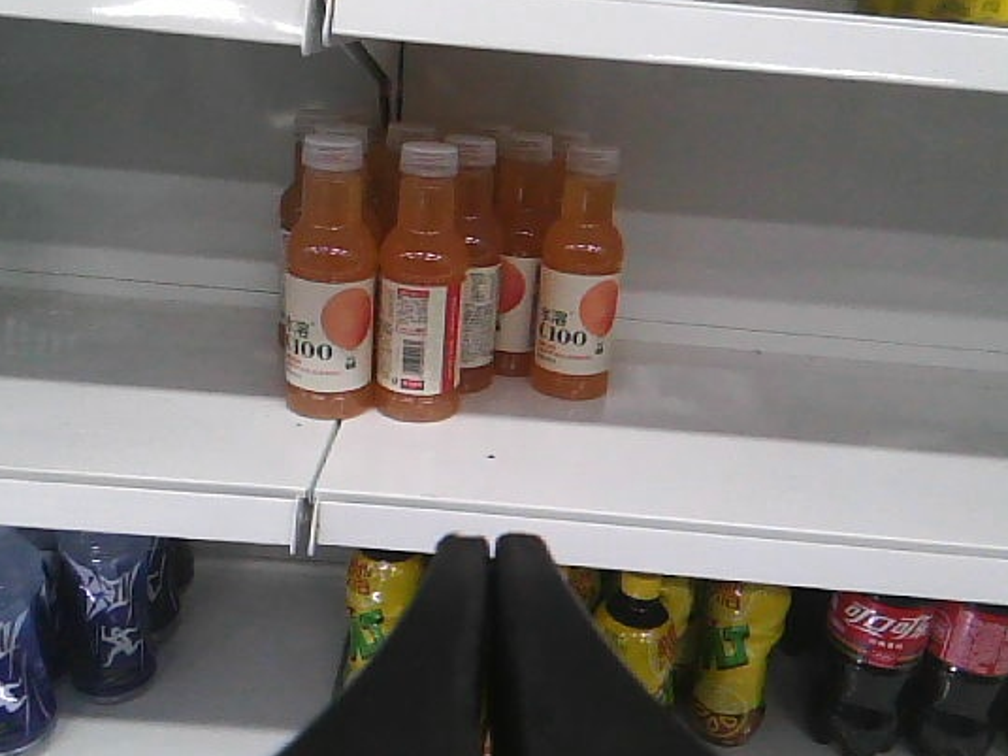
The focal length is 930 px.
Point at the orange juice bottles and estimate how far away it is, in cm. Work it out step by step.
Location: (439, 278)
Edges: (415, 421), (427, 144)
Apparent size = sqrt((427 - 415)^2 + (421 - 144)^2) = 277 px
True size: about 19.7 cm
Depth = focal length * true size / apparent size = 930 * 19.7 / 277 = 66.1 cm
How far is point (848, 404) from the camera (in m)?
0.791
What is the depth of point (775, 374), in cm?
84.3
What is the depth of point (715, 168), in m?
0.842
